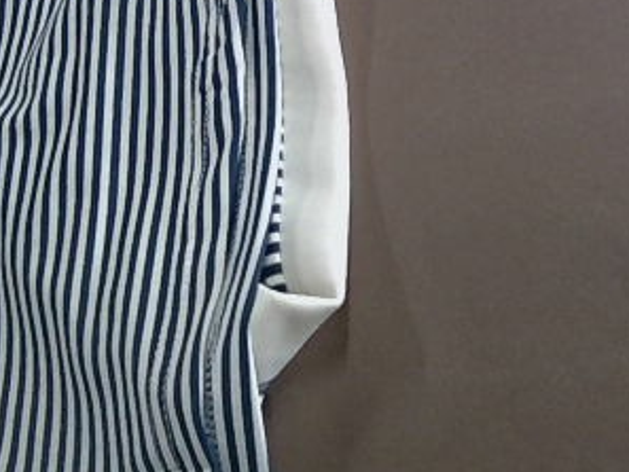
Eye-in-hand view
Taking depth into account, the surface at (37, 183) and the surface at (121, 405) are 92 mm apart.
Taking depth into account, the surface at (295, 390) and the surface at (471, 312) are 58 mm apart.
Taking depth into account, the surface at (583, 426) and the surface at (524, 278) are 45 mm apart.
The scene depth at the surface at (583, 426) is 257 mm.
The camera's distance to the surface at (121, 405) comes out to 304 mm.
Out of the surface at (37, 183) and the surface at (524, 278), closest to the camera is the surface at (524, 278).
